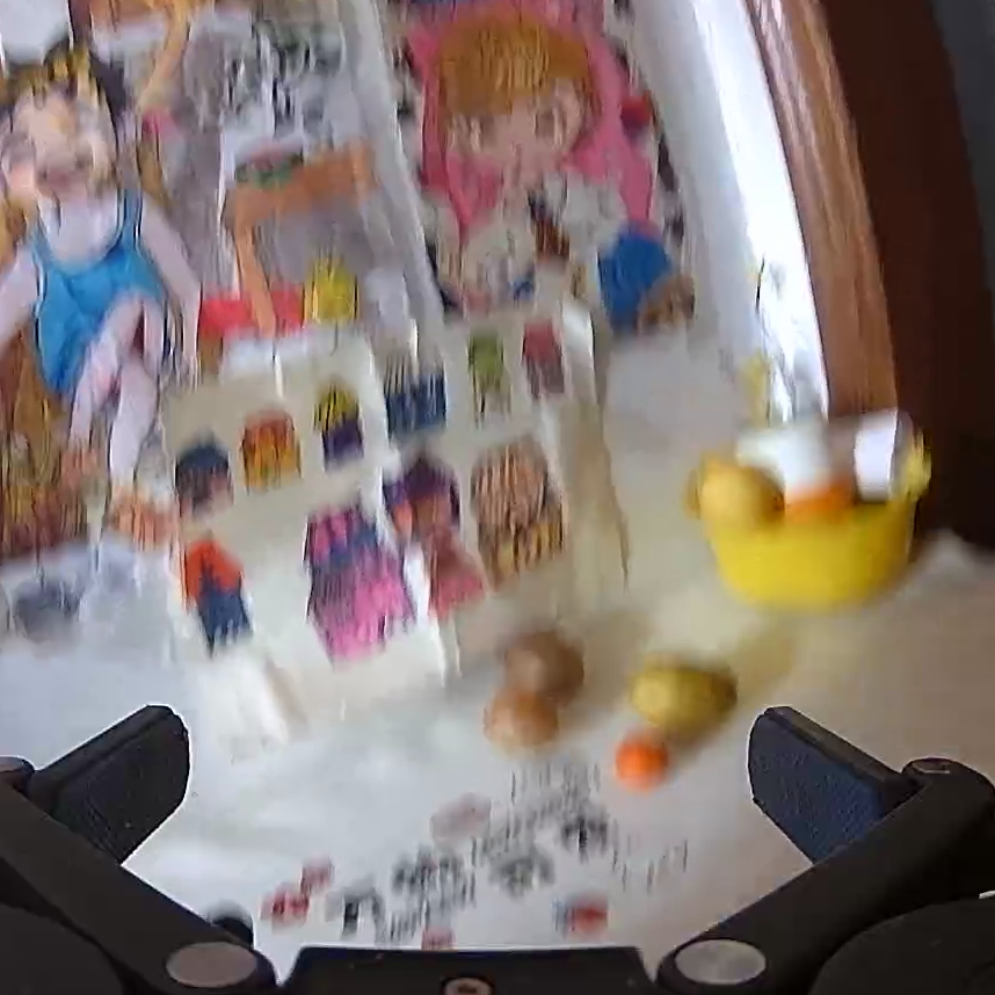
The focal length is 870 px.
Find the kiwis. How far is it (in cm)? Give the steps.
Position in the image: (543, 667)
Edges: (505, 650), (584, 676)
Apparent size = √((584 − 505)² + (676 − 650)²) = 83 px
Actual size ≈ 6.3 cm
Depth = focal length × actual size ÷ apparent size = 870 × 6.3 ÷ 83 = 66.0 cm
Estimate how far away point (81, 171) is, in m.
0.491
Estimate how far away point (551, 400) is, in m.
0.689
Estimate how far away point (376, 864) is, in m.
0.514
